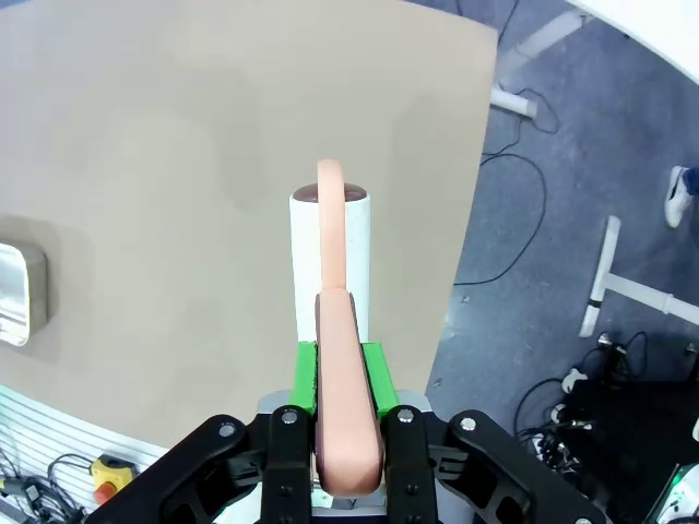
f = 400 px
<question>Need to know how much deeper point (442,356) is than point (143,112).
A) 102.3 cm
B) 197.8 cm</question>
<answer>A</answer>
<question>Point (147,20) and point (560,498): which one is nearer to the camera?
A) point (560,498)
B) point (147,20)</question>
<answer>A</answer>
<question>What distance is point (496,356) from the camera at?
A) 143.6 cm
B) 73.7 cm</question>
<answer>A</answer>
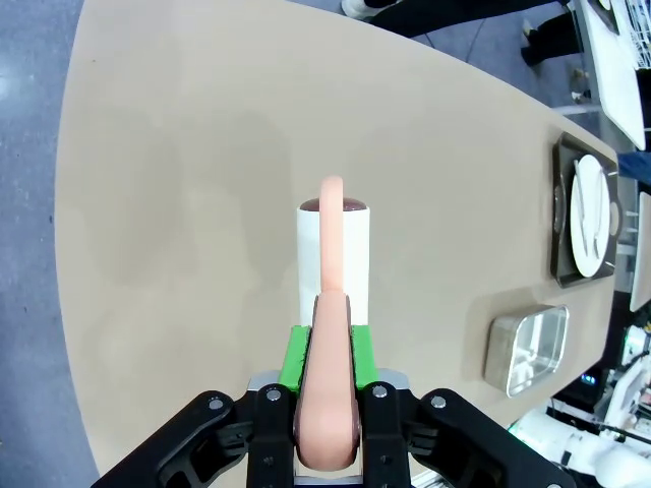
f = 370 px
<question>Need to know how much deeper point (532,104) is than point (203,132).
A) 81.2 cm
B) 53.5 cm
C) 23.3 cm
D) 35.3 cm</question>
<answer>C</answer>
<question>Point (190,107) and point (410,259): which one is nearer to the camera?
A) point (410,259)
B) point (190,107)</question>
<answer>B</answer>
<question>What distance is point (536,345) from the camera at?
A) 114.6 cm
B) 58.0 cm</question>
<answer>B</answer>
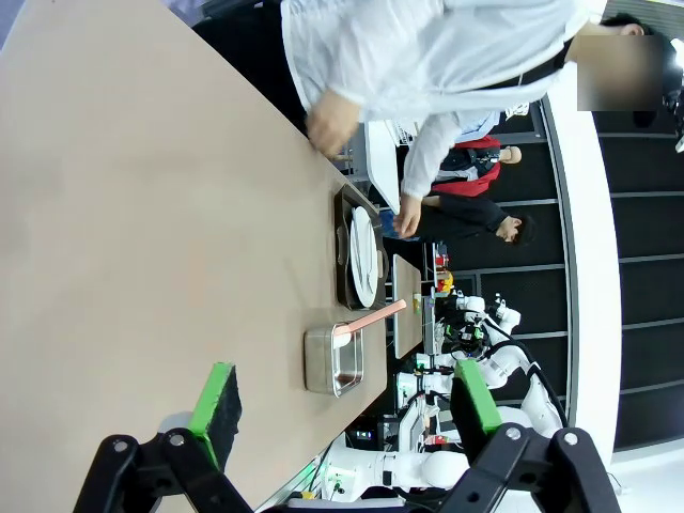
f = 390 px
<question>Need to know how much deeper point (361,285) is than point (180,108).
A) 132.2 cm
B) 56.6 cm
C) 86.5 cm</question>
<answer>B</answer>
<question>Point (196,140) and point (248,181): which one is nearer to the camera?
A) point (196,140)
B) point (248,181)</question>
<answer>A</answer>
<question>What distance is point (298,216) from the camera at?
A) 65.6 cm
B) 317.4 cm
C) 110.9 cm
D) 187.7 cm</question>
<answer>A</answer>
